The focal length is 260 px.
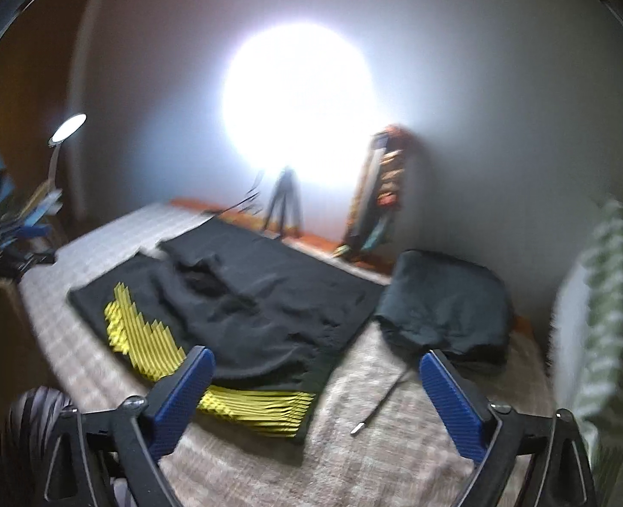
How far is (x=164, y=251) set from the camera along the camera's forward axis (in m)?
0.519

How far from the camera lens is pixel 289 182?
596 mm

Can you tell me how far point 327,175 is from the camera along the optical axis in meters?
0.622

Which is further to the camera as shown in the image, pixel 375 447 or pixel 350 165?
pixel 350 165

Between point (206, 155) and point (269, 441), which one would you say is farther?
point (206, 155)

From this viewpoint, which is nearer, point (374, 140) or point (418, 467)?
point (418, 467)

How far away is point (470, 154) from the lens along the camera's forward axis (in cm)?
46.7

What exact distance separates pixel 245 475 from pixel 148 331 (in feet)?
0.810

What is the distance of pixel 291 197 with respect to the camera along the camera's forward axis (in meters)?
0.623

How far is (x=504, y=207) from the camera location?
473 mm

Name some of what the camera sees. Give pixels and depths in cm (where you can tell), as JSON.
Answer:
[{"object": "bare blanket", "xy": [377, 469], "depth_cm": 21.9}, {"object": "ring light", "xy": [300, 100]}, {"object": "dark folded garment", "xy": [445, 302], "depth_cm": 41.8}, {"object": "pants", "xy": [261, 293], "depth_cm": 43.2}]

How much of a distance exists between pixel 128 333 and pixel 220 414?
196 millimetres

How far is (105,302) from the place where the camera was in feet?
1.157

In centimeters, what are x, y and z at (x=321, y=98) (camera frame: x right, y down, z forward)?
(2.1, -36.0, 53.9)

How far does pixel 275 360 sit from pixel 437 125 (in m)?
0.543

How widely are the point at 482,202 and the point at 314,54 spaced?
50.8 centimetres

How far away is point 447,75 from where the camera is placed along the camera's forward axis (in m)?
0.410

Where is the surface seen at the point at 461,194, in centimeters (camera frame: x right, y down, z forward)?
(33.2, -13.7, 51.1)
